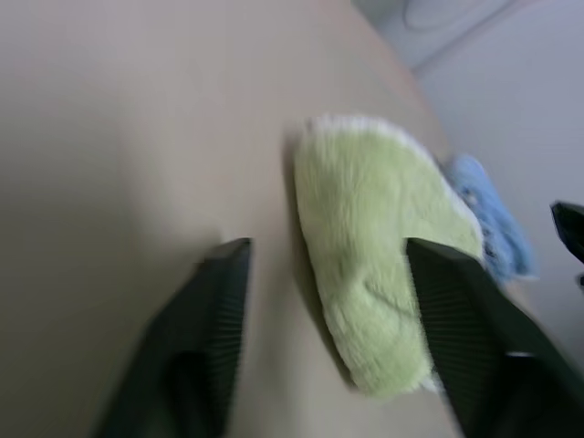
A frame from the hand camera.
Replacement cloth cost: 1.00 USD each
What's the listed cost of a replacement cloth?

1.00 USD each

What's the depth of point [333, 391] in this frame? Report lengths in inches.

5.0in

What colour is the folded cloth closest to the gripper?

Pale green

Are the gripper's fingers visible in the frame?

Yes, the dark gripper fingers show at the bottom of the frame.

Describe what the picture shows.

A blurry wrist-camera view of dark gripper fingers near a folded cloth on a plain surface, with another cloth behind it.

